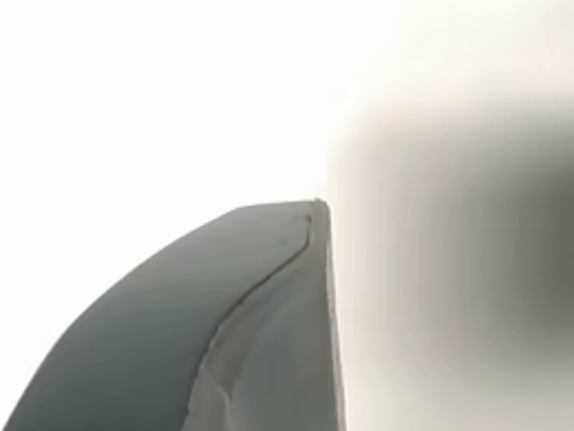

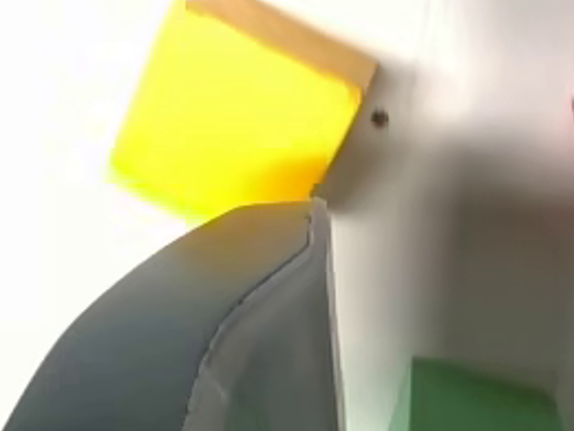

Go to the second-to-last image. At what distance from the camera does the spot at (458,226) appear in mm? Approximately 318 millimetres.
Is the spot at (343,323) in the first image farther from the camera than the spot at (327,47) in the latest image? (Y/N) Y.
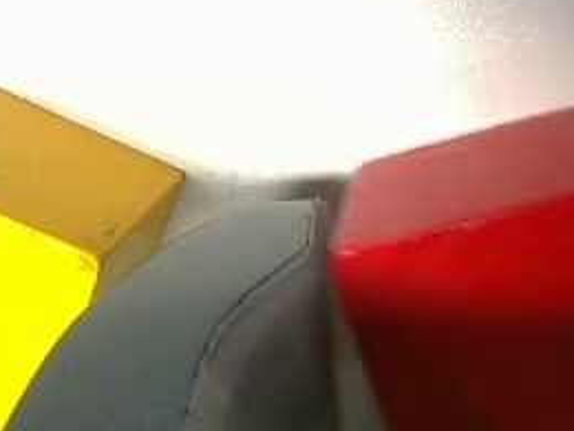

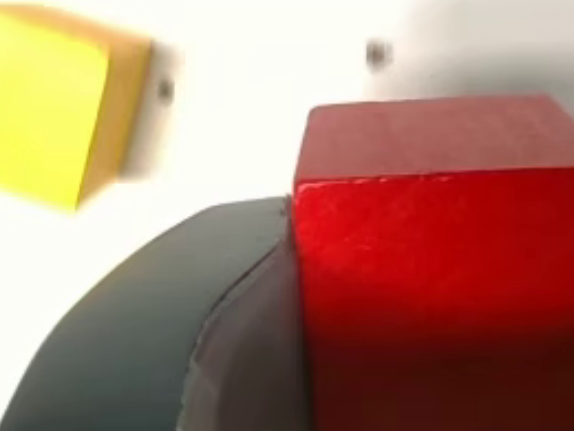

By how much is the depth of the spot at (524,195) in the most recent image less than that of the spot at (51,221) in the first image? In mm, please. 231 millimetres.
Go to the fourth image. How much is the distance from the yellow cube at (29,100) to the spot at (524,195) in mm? Approximately 132 millimetres.
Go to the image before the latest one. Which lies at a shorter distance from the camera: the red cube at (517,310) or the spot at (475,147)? The red cube at (517,310).
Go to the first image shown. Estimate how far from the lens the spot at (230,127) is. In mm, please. Approximately 314 millimetres.
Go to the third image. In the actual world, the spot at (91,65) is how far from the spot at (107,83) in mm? Approximately 4 millimetres.
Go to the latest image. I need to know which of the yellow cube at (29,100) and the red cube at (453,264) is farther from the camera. The yellow cube.
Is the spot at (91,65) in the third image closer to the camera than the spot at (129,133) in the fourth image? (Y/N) Y.
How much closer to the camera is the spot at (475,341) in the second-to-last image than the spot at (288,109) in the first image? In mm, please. 202 millimetres.
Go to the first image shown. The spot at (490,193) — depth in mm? Approximately 312 millimetres.
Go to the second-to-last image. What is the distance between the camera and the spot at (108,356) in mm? Approximately 90 millimetres.
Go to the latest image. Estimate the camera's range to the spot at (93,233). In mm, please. Approximately 248 millimetres.
